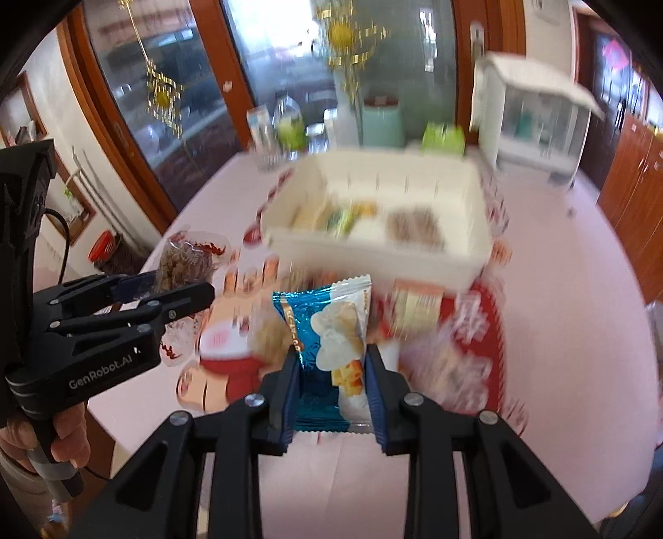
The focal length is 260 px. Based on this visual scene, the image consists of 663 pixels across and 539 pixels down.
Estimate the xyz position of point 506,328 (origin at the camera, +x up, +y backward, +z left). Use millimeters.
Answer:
(-59, -282, -237)

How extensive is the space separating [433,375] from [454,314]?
0.348ft

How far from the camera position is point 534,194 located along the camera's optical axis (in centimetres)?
42.2

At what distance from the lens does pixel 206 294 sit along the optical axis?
14.8 cm

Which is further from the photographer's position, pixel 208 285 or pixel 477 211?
pixel 477 211

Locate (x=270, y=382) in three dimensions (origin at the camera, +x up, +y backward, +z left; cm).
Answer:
(-3.7, -9.0, 2.3)

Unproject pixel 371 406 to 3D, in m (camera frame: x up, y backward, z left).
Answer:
(-0.048, -0.091, -0.016)

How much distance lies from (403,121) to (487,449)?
77.1 centimetres

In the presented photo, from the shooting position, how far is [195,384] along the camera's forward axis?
31.3cm

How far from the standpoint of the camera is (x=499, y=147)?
39.4 centimetres

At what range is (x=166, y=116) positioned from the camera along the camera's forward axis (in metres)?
0.666

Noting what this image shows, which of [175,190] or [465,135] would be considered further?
[175,190]

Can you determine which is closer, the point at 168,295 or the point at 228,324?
the point at 168,295

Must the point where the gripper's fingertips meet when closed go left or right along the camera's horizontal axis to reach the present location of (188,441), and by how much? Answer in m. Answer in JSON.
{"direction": "left", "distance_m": 0.045}

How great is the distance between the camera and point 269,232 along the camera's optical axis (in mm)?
330

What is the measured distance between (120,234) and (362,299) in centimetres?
157.4

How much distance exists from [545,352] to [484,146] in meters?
0.498

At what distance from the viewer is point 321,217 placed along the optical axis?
1.358 feet

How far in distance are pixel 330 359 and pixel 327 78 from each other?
0.727 metres

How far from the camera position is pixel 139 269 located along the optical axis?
3.950ft

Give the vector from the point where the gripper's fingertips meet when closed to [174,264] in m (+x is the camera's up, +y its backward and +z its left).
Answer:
(0.051, -0.018, 0.108)

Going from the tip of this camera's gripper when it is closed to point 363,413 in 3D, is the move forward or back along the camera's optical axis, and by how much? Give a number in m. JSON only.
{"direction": "back", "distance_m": 0.025}

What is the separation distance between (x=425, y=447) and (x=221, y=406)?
316 mm

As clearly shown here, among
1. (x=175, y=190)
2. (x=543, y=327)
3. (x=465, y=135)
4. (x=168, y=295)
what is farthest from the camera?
(x=175, y=190)

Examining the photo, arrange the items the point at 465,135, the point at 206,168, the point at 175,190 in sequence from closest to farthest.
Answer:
1. the point at 465,135
2. the point at 206,168
3. the point at 175,190

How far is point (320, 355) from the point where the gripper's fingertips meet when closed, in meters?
0.020

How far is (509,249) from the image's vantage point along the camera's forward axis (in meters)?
0.352
